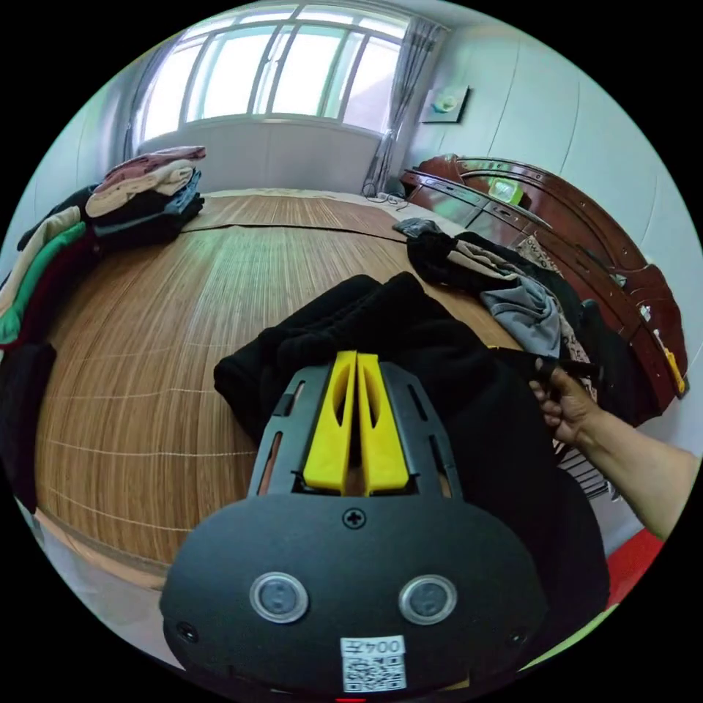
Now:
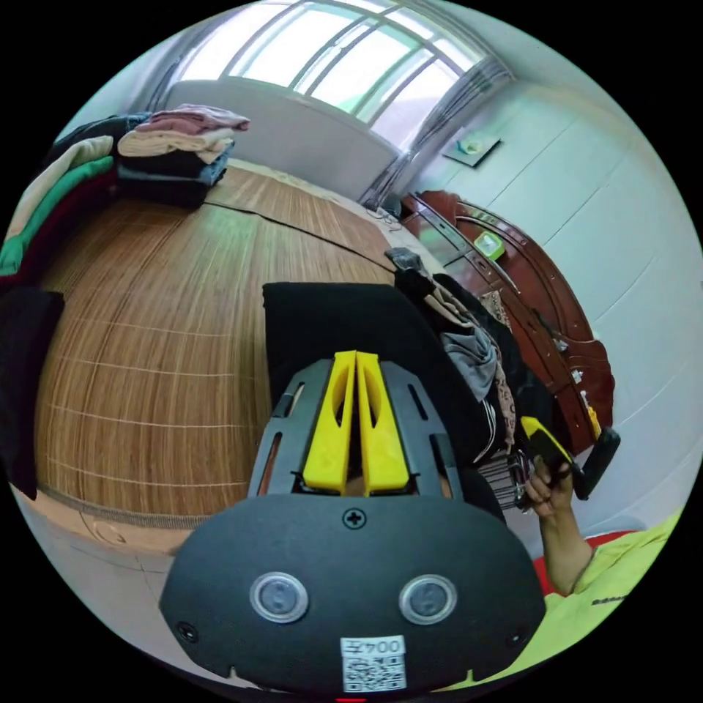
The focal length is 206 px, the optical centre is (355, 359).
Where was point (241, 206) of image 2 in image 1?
[219, 223]
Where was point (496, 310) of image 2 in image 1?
[538, 257]
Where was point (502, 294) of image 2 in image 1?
[539, 237]
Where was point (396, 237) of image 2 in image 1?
[405, 213]
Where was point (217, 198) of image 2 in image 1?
[195, 225]
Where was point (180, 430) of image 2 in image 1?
[122, 462]
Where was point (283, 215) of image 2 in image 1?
[266, 219]
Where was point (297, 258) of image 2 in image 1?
[279, 251]
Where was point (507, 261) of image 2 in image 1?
[530, 203]
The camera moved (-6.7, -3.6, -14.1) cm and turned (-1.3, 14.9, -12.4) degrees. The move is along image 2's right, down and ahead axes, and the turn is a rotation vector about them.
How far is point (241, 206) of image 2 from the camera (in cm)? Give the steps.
Match in image 1: (219, 223)
Lens distortion: too large to triangulate
Estimated depth ≈ 51.6 cm
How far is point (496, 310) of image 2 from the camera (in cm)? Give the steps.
Match in image 1: (538, 257)
Lens distortion: too large to triangulate
Estimated depth ≈ 97.0 cm
